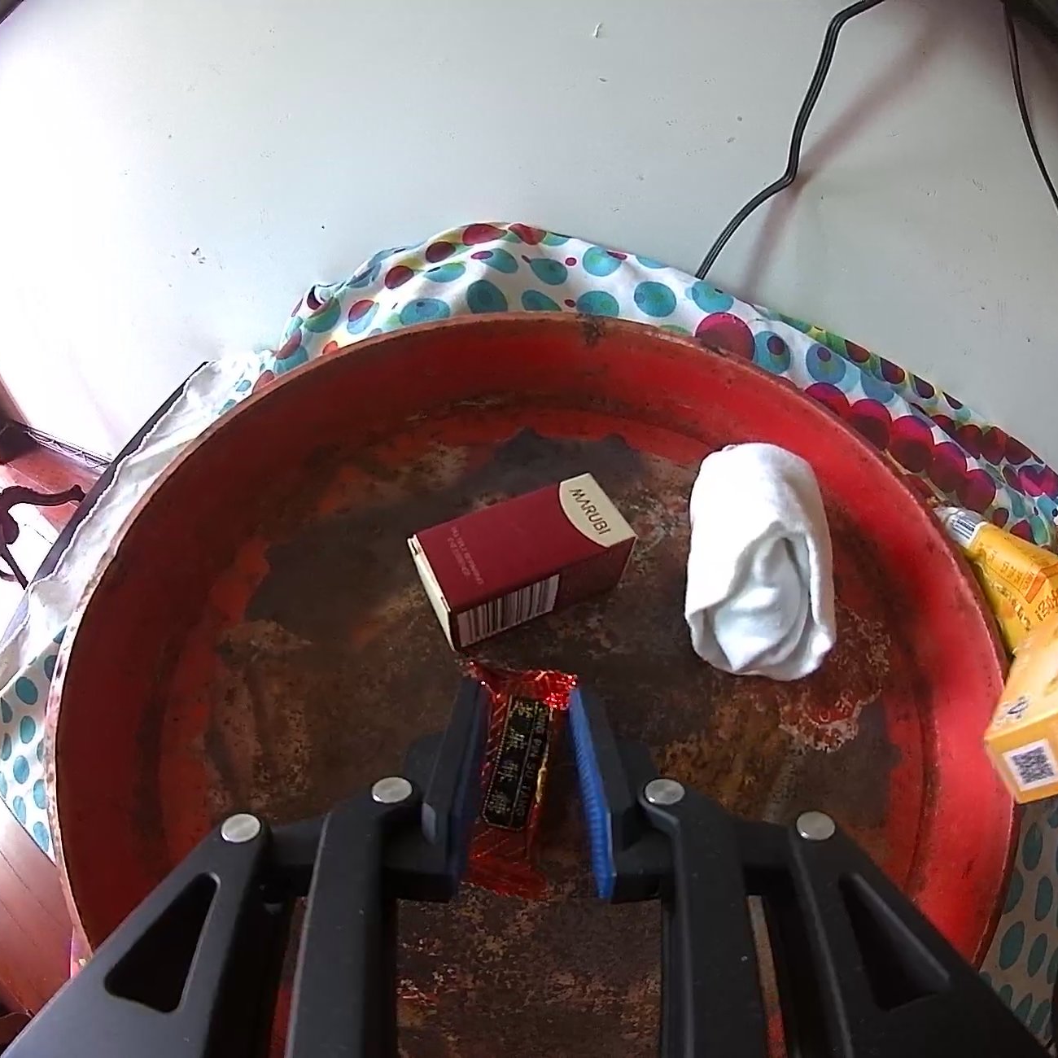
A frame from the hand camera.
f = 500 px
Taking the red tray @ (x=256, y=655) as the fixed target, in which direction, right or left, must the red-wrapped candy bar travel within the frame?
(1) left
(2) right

(1)

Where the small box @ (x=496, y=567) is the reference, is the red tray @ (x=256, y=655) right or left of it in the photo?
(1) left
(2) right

(1)

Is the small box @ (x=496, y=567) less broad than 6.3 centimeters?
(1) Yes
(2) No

(1)

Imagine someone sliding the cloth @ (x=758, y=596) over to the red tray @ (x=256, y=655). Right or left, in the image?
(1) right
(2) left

(2)

